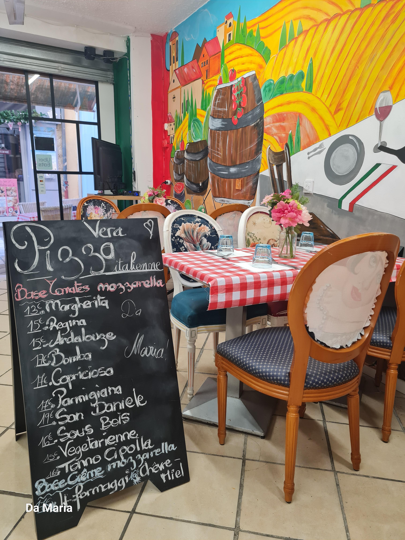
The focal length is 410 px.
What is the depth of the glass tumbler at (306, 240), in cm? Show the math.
Edges: (305, 231), (305, 250)
True size ≈ 11.0 cm
Size in pixels = 250 − 231 = 19 px
Distance = focal length × true size / size in pixels = 410 × 11.0 / 19 = 237.4 cm
